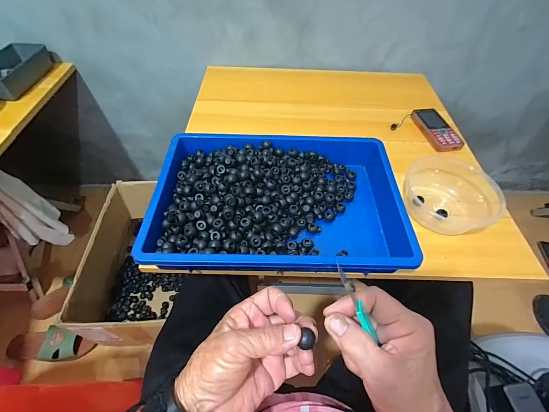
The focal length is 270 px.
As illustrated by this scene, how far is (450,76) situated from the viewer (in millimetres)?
817

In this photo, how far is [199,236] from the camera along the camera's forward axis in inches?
15.16

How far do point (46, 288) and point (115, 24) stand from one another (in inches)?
31.60

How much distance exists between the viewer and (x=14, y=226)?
72.0 cm

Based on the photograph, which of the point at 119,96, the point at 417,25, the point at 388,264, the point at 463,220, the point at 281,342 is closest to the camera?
the point at 281,342

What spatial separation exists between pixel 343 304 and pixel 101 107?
957mm

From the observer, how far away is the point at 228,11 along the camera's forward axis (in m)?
0.666

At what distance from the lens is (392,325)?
9.17 inches

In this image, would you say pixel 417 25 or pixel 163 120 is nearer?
pixel 417 25

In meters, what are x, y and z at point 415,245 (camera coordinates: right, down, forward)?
(0.187, 0.052, 0.363)

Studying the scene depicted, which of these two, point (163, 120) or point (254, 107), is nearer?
point (254, 107)

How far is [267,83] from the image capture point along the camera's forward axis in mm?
760

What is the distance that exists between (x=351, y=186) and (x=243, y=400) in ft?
1.171

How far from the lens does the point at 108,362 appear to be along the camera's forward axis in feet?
2.495

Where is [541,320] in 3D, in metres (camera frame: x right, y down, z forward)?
(0.852, 0.364, 0.870)

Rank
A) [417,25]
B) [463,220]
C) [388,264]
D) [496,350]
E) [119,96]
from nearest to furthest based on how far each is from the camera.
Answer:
1. [388,264]
2. [463,220]
3. [496,350]
4. [417,25]
5. [119,96]

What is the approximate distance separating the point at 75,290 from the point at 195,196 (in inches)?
19.29

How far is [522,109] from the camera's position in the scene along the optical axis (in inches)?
35.92

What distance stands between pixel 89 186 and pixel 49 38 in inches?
22.21

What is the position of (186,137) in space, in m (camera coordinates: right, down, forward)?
(-0.154, -0.121, 0.481)

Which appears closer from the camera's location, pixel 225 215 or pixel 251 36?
pixel 225 215

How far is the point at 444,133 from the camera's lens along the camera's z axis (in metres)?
0.579

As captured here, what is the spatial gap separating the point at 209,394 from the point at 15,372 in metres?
0.889
